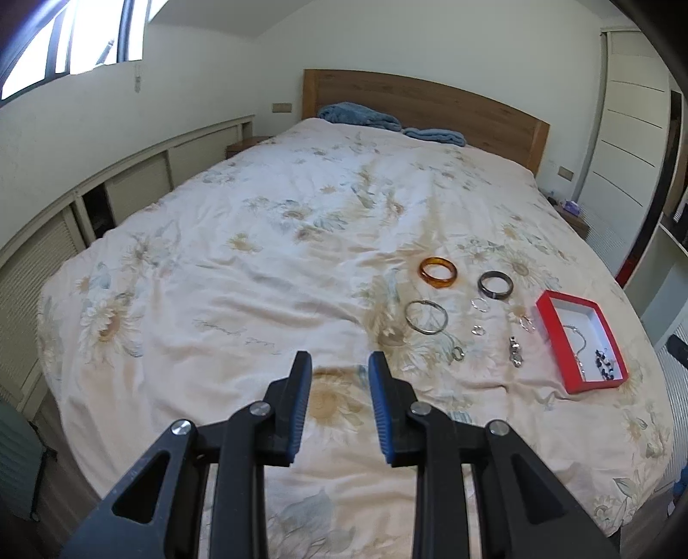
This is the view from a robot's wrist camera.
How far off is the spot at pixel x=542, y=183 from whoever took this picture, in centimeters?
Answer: 157.2
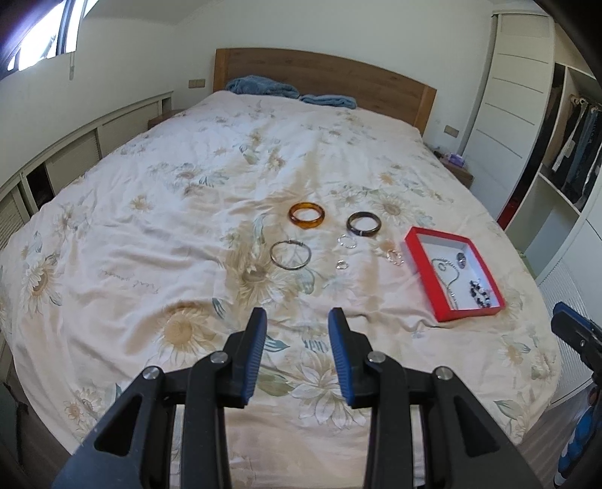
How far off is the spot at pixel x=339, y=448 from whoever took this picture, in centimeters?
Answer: 18.1
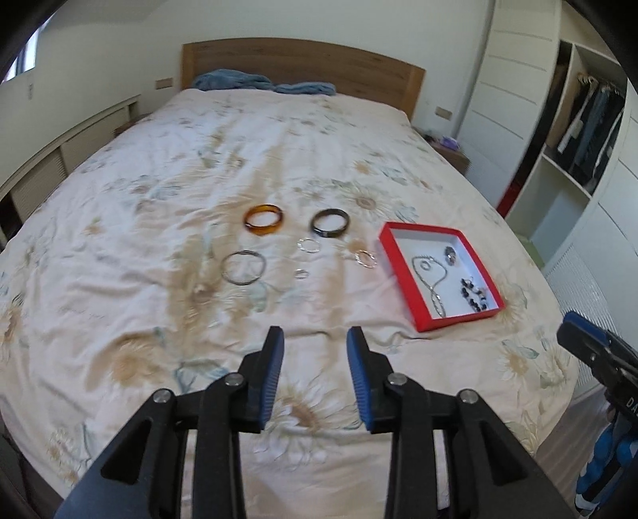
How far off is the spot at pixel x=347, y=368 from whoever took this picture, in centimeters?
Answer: 27.6
